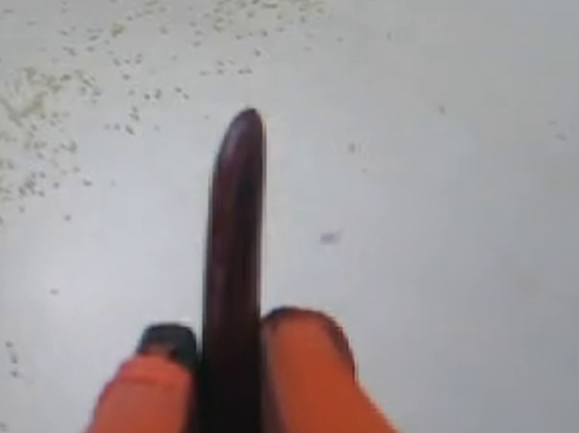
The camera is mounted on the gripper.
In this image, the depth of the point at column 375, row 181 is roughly 281 millimetres.
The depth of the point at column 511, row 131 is 276 millimetres.
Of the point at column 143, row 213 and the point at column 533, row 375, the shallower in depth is the point at column 533, row 375.
